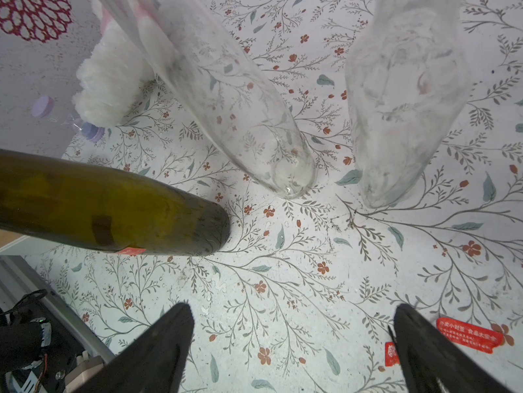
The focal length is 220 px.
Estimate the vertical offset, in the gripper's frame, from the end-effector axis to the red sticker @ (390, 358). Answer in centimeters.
Move 16.3 cm down.
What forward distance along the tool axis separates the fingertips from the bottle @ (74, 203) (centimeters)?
About 8.9 cm, forward only.
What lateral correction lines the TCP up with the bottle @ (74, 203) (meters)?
Close to 0.177 m to the left.
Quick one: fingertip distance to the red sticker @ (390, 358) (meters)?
0.206 m in a straight line.
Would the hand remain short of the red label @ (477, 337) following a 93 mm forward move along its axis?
no
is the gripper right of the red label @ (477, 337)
no
